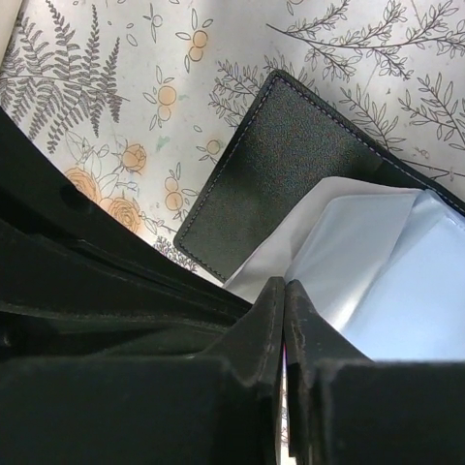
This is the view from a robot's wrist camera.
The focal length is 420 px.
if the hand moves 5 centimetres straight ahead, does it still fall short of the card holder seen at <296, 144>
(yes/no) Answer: yes
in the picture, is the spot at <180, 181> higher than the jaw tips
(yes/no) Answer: yes
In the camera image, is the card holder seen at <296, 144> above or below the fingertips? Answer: above
